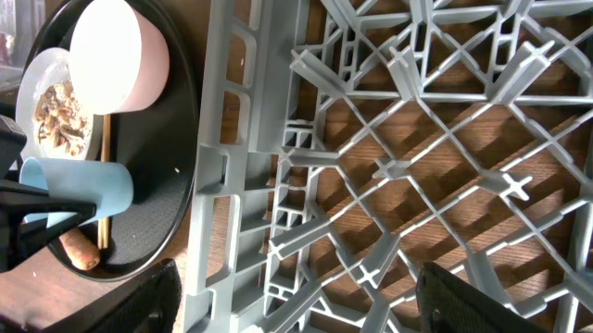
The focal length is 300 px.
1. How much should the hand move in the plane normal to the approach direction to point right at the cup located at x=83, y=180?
Left 210 millimetres, then down 65 millimetres.
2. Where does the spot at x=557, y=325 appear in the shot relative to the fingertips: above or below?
Below.
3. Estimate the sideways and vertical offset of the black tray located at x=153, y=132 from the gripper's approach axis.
Left 164 millimetres, then down 37 millimetres.
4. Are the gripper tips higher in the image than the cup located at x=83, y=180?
No.
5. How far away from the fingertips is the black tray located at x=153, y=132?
Approx. 308 millimetres.
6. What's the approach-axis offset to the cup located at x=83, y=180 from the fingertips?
Approx. 190 millimetres.
